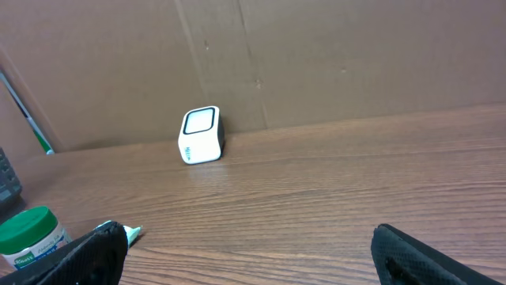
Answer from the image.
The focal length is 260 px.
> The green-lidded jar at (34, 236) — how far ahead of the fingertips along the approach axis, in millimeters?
175
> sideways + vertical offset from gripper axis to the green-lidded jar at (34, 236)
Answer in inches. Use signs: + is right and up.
[-11.1, -7.0]
